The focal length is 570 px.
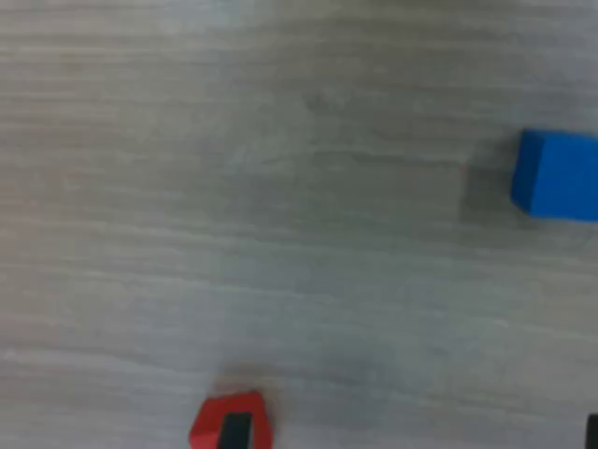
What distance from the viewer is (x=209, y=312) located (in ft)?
0.783

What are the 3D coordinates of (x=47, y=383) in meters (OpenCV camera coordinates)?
(-0.112, 0.070, 0.258)

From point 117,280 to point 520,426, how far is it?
0.178 meters

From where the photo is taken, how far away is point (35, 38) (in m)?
0.213

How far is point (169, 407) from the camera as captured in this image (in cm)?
25.5

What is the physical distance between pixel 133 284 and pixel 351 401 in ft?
0.343

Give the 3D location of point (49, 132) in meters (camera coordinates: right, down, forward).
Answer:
(-0.096, -0.036, 0.223)

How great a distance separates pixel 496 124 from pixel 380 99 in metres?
0.042

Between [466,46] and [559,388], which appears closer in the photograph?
[466,46]

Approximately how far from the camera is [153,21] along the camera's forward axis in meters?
0.206

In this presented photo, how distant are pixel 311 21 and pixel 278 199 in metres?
0.066

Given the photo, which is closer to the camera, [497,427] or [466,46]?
[466,46]

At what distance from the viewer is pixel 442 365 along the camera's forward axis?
0.235m

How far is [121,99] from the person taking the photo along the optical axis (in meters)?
0.216

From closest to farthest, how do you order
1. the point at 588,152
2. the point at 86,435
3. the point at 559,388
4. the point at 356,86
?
the point at 588,152
the point at 356,86
the point at 559,388
the point at 86,435

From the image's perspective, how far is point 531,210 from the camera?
0.185 m

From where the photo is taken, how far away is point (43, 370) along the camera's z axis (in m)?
0.256

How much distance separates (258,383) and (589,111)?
0.166m

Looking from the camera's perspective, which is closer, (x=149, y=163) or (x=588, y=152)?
(x=588, y=152)

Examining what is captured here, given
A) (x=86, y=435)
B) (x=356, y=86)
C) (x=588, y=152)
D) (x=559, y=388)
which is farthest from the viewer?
(x=86, y=435)

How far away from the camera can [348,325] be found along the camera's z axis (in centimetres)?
23.4

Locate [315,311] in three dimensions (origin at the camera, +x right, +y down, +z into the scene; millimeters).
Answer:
(7, 35, 233)

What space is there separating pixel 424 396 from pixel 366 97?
12.5 cm
